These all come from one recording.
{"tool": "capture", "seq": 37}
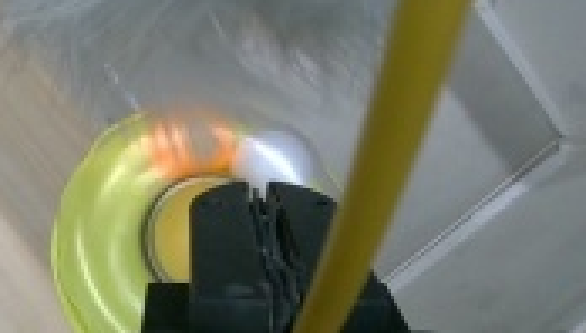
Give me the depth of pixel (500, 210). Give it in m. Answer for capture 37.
0.528m

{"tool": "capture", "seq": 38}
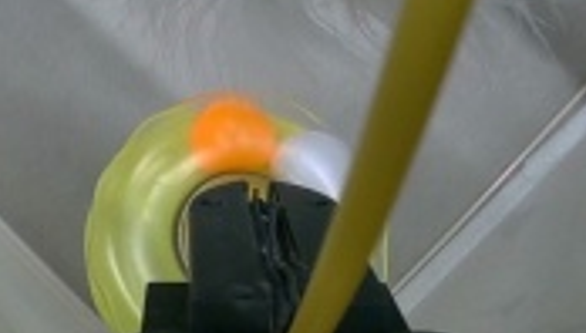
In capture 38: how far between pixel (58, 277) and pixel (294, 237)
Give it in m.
0.227m

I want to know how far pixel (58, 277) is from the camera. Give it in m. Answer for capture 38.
0.306m

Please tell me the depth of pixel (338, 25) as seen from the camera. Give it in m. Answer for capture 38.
0.322m

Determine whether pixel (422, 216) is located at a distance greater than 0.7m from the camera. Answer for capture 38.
no

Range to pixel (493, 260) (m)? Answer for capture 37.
0.458m

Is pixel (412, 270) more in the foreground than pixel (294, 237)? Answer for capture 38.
no

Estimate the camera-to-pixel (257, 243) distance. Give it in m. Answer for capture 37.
0.101m

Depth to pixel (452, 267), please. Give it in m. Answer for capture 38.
0.321m

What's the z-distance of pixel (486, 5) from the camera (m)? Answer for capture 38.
0.332m

